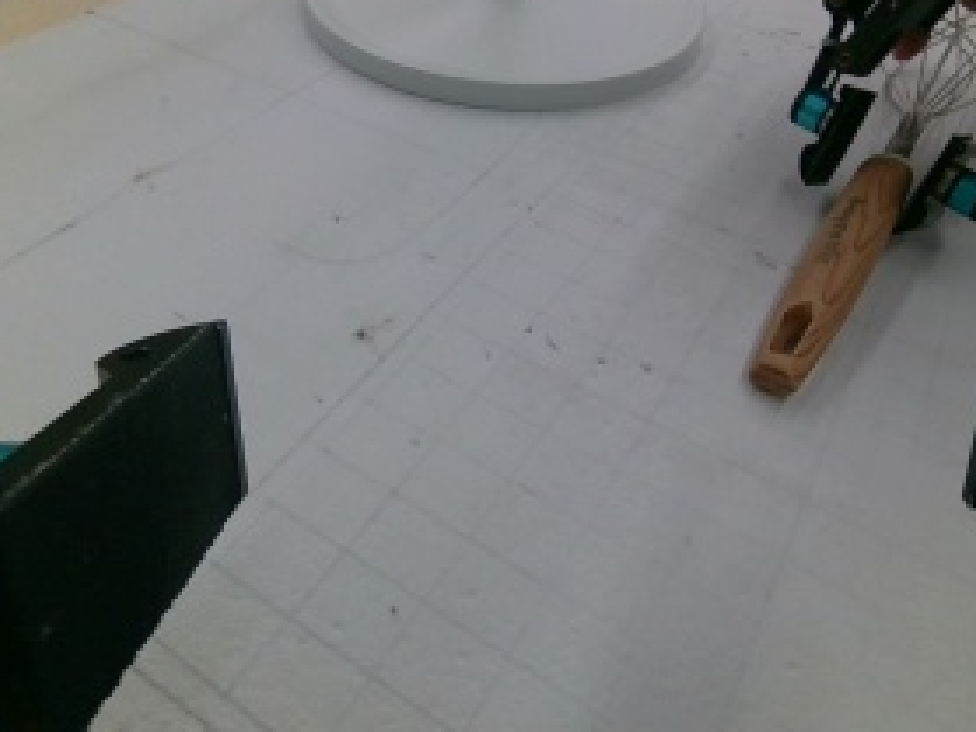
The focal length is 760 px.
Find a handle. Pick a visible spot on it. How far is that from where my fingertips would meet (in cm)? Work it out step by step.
Where the fingertips would meet: pixel (593, 362), depth ≈ 11.4 cm
Handle: pixel (855, 232), depth ≈ 26.2 cm
Ahead = object depth - fingertip depth = 26.2 - 11.4 = 14.8 cm
Right of the fingertips ≈ 10.3 cm
Down from the fingertips ≈ -3.5 cm
Total distance = sqrt(ahead^2 + right^2 + down^2) = sqrt(14.8^2 + 10.3^2 + (-3.5)^2) = 18.4 cm
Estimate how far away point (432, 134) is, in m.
0.32
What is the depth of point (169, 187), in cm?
28.3
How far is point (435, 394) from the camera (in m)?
0.23
